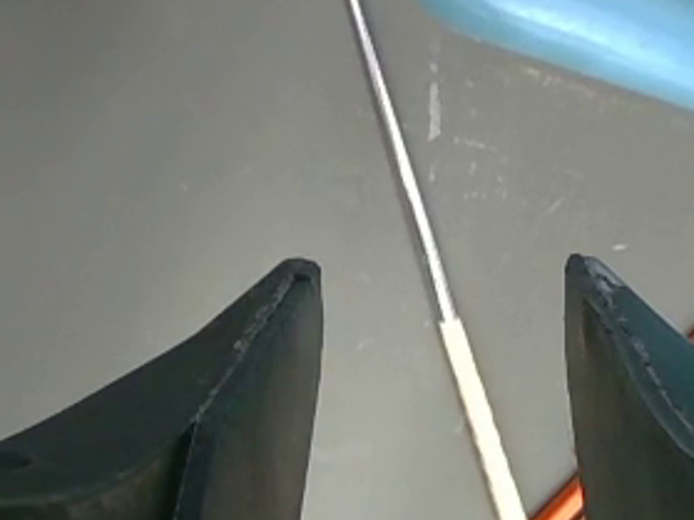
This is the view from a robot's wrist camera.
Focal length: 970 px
Tell which is farther away: pixel [605, 513] or pixel [152, 342]. Answer in a sentence. -> When pixel [605, 513] and pixel [152, 342] are compared by camera distance, the farther is pixel [152, 342].
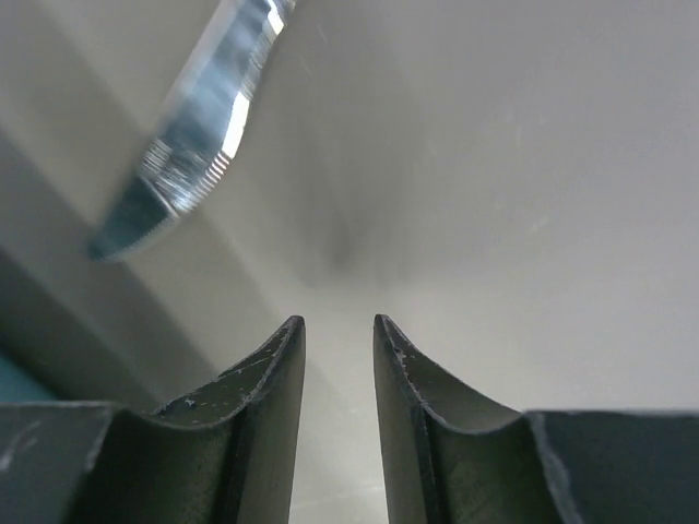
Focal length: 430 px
Tell which is farther away: pixel [584, 312] or pixel [354, 151]. Answer in a sentence. -> When pixel [584, 312] and pixel [354, 151] are compared by camera distance, the farther is pixel [584, 312].
